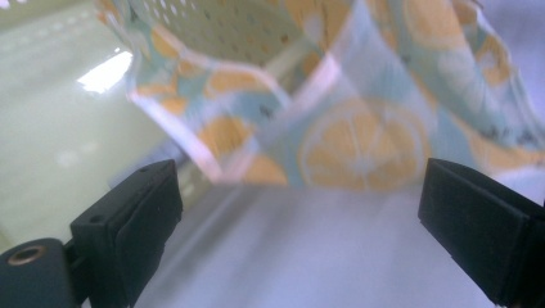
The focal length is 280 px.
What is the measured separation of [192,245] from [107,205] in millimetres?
123

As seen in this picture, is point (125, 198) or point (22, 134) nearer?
point (125, 198)

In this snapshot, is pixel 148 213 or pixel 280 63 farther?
pixel 280 63

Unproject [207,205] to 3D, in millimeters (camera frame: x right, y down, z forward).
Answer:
(-44, 36, 190)

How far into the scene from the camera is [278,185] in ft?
0.664

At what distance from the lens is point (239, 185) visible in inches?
7.90

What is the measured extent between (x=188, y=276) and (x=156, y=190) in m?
0.112

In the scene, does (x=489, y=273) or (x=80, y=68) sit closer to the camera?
(x=489, y=273)

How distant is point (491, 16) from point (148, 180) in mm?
456

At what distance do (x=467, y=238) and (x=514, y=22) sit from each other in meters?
0.419

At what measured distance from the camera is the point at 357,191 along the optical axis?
0.671 feet

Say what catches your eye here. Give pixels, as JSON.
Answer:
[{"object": "cloth", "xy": [359, 128]}]

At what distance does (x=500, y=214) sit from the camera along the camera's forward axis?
64mm

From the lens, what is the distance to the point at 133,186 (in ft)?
0.236

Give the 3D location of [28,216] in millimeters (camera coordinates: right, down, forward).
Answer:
(-155, 40, 176)

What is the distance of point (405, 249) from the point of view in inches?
7.26

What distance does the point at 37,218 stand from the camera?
0.578 feet

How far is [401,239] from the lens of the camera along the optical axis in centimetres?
18.8
